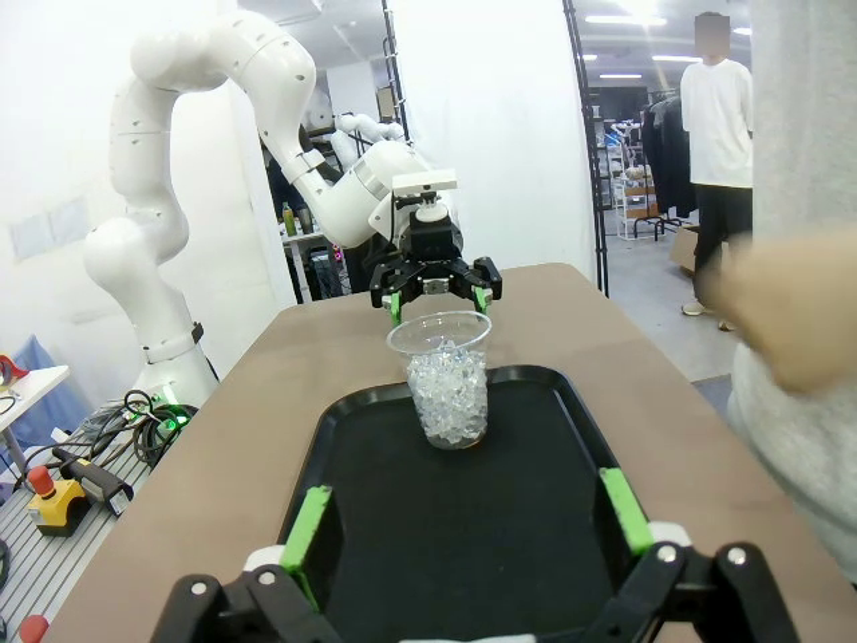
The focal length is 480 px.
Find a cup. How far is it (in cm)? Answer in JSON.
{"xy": [442, 347], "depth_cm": 39.3}
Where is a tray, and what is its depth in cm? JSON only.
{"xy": [472, 543], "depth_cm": 32.2}
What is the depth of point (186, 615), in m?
0.08
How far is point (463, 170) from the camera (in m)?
2.43
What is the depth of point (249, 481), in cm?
43.2
